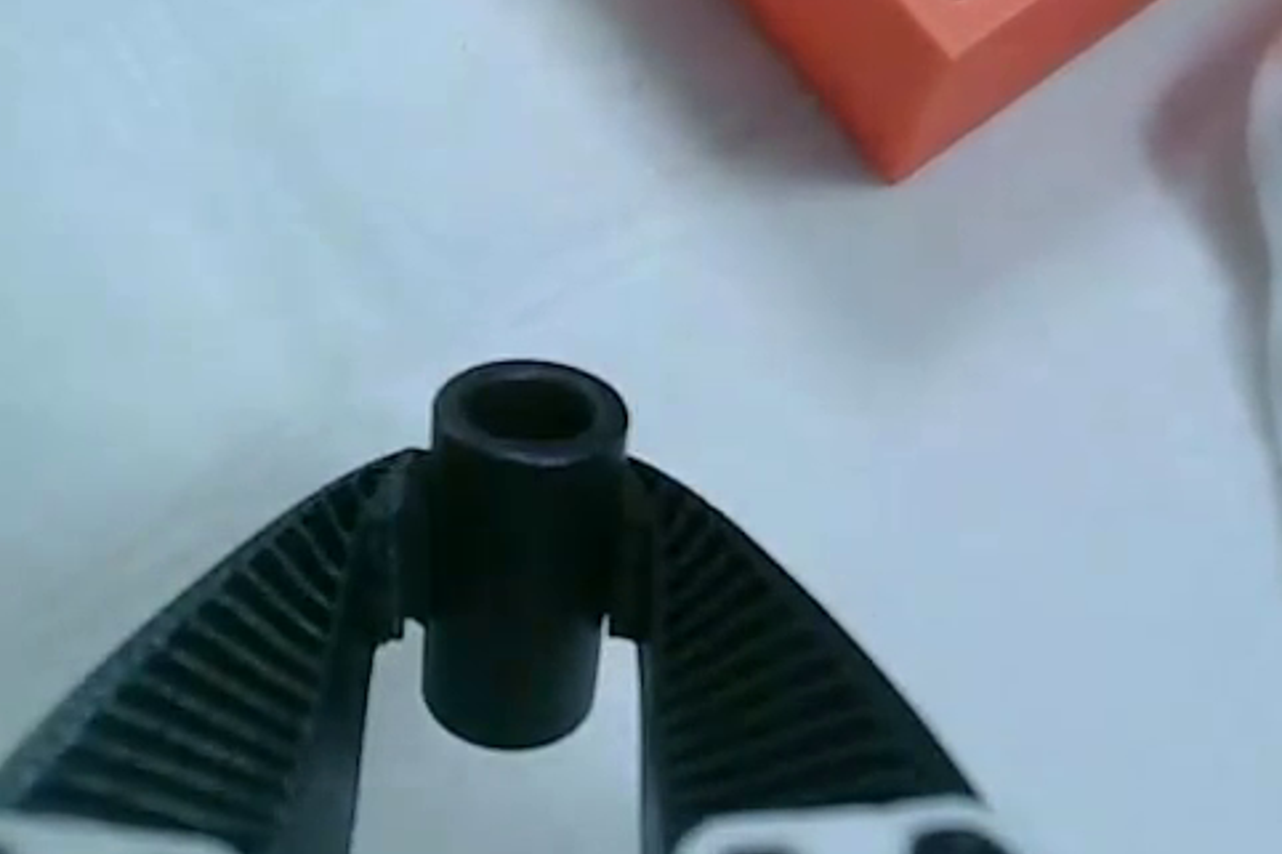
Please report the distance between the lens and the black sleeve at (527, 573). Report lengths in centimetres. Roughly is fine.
Around 12 centimetres.

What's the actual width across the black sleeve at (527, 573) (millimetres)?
The black sleeve at (527, 573): about 21 millimetres.

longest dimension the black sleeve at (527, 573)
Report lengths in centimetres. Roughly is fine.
I make the black sleeve at (527, 573) about 4 centimetres.

